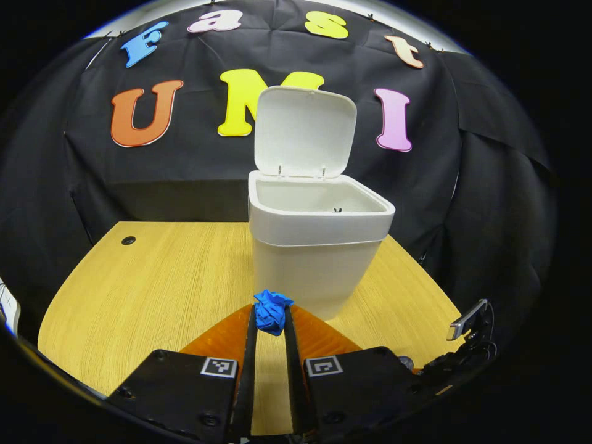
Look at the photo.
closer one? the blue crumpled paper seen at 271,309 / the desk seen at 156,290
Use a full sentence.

Comparing the blue crumpled paper seen at 271,309 and the desk seen at 156,290, the smaller distance from the camera belongs to the blue crumpled paper.

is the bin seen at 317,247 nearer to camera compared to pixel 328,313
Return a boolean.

true

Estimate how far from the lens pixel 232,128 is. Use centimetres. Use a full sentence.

Seen from the camera, pixel 232,128 lies at a depth of 50.9 cm.

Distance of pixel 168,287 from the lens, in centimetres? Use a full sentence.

The estimated depth of pixel 168,287 from the camera is 33.1 cm.

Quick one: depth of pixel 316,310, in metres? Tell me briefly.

The camera is separated from pixel 316,310 by 0.287 m.

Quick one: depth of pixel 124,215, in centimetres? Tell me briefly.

From the lens, pixel 124,215 is about 53.2 cm away.

